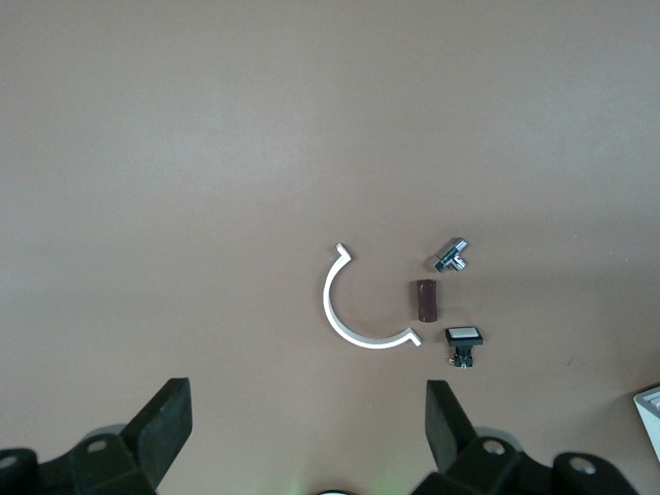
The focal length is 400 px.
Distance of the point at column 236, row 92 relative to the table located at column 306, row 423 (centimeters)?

54.8 centimeters

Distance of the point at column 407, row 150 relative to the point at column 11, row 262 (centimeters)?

67.5 centimeters

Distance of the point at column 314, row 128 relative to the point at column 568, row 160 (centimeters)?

37.5 centimeters

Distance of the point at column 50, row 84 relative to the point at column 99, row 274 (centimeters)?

30.3 centimeters

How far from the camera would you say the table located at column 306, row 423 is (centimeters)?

68.4 centimeters

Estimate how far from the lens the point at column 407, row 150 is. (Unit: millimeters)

590 millimeters

